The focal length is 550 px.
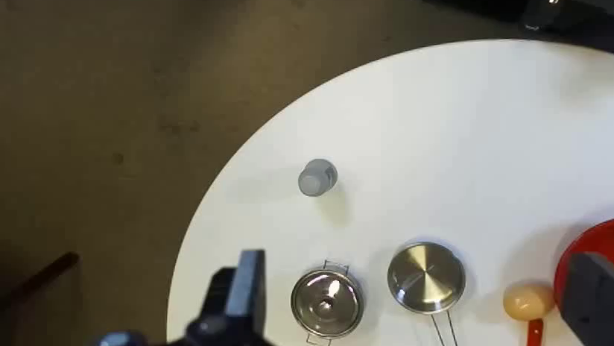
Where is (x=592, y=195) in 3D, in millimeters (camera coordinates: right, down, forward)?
(348, 28, 665)

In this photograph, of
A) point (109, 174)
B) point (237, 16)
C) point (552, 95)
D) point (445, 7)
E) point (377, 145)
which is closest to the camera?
point (552, 95)

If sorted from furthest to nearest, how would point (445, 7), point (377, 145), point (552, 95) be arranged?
point (445, 7) → point (377, 145) → point (552, 95)

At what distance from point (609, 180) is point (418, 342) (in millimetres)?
321

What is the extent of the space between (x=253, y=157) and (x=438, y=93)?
26.7 cm

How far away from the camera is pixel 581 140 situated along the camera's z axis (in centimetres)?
66.2

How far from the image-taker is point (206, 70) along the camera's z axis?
1662mm

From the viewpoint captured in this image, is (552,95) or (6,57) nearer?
(552,95)

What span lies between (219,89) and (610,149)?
1.204 m

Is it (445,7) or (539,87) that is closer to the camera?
(539,87)

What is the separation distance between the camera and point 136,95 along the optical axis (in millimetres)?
1740

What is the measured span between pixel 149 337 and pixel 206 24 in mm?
1058

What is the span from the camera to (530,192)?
68.4cm

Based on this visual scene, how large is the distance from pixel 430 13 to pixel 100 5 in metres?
0.998

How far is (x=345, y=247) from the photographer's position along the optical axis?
0.757 meters

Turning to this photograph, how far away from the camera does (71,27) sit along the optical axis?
1770 millimetres

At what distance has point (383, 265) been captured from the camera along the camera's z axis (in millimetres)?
746

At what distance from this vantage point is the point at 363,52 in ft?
5.014

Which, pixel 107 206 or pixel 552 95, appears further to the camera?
pixel 107 206

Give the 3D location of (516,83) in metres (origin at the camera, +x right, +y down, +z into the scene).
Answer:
(0.256, -0.108, 0.676)

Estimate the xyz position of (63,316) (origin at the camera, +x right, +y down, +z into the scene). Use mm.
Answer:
(-881, 521, 1956)

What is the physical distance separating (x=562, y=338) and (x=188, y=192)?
1.272 metres

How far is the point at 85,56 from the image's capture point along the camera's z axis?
5.813ft
